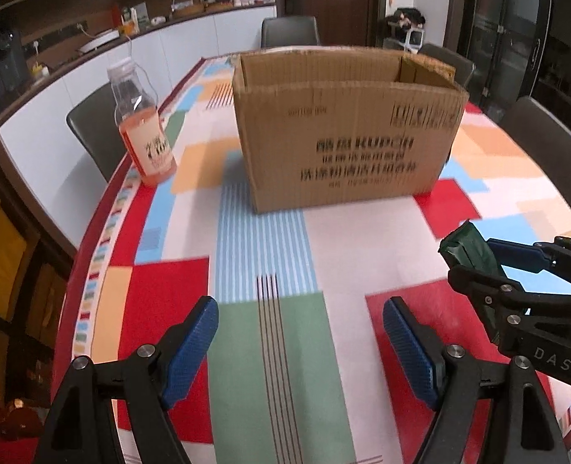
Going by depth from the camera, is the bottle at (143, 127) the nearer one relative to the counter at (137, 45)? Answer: Yes.
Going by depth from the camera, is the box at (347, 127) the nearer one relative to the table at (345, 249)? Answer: Yes.
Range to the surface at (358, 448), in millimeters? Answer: 142
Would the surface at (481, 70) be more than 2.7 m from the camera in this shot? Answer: No.
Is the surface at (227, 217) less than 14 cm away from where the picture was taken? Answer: No.
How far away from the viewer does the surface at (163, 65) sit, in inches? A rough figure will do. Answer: 59
